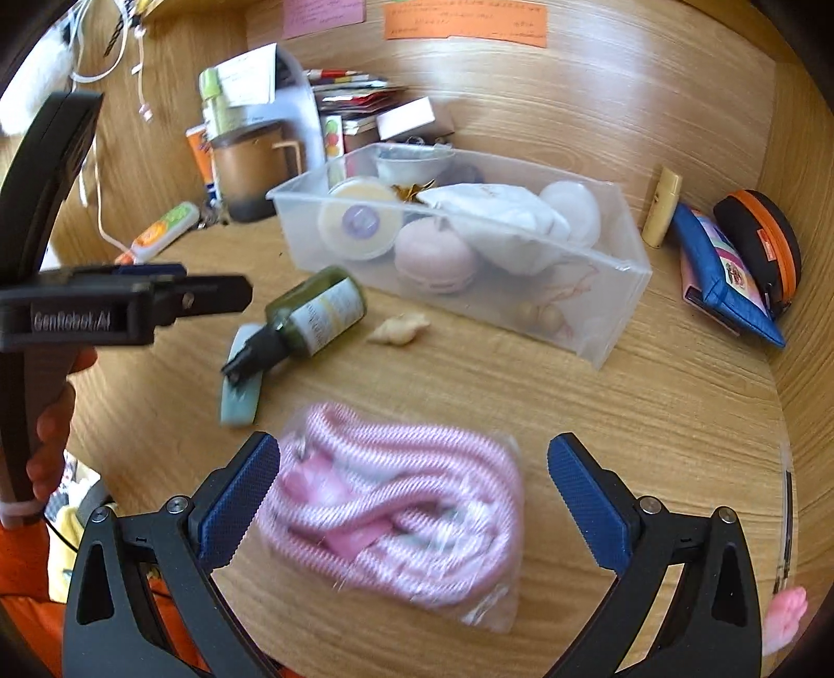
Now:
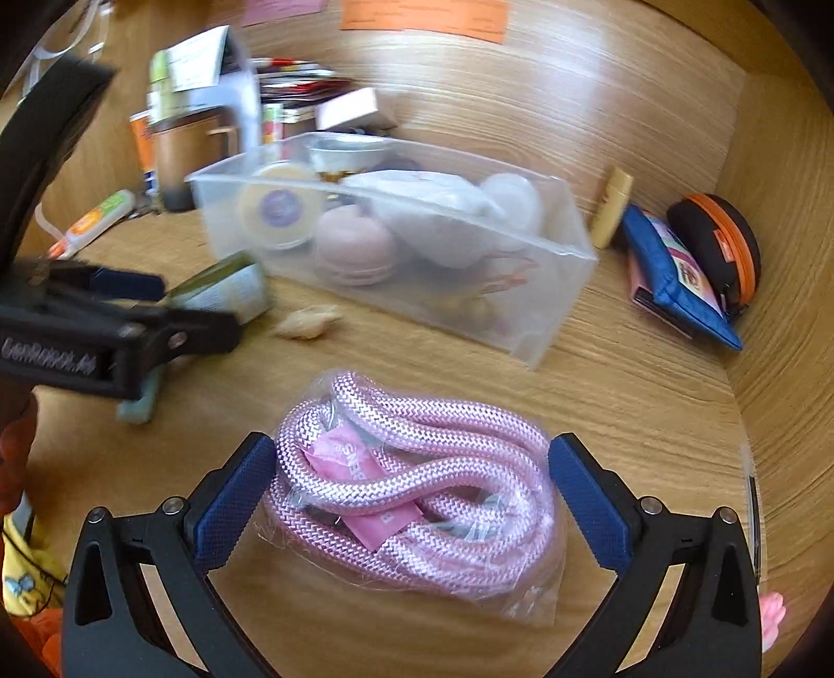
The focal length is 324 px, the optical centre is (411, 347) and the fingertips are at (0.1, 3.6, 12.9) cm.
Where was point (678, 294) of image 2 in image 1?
[725, 295]
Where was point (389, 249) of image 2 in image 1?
[467, 261]
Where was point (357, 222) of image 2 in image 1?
[437, 237]
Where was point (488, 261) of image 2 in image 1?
[555, 269]
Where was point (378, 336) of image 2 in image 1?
[463, 340]
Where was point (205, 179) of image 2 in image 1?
[282, 197]
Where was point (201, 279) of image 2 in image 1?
[298, 294]
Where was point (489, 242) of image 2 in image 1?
[558, 256]
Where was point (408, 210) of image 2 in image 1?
[484, 229]
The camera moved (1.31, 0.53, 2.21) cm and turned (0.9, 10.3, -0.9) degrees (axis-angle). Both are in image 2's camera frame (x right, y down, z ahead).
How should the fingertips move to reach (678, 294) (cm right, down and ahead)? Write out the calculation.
Match in image 1: (725, 295)
Lens distortion: too large to triangulate
Depth ≈ 19.0 cm
Right of the camera ≈ 21.3 cm
Down from the camera ≈ -4.2 cm
Offset = (right, down, depth) - fingertips = (21.3, -4.2, 19.0) - (0.1, 3.6, 12.9) = (21.2, -7.8, 6.1) cm
Between the fingers? no
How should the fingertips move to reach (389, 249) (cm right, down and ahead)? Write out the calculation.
Match in image 1: (467, 261)
Lens distortion: too large to triangulate
Depth ≈ 16.1 cm
Right of the camera ≈ -1.2 cm
Down from the camera ≈ -5.0 cm
Offset = (right, down, depth) - fingertips = (-1.2, -5.0, 16.1) - (0.1, 3.6, 12.9) = (-1.3, -8.6, 3.2) cm
Between the fingers? no
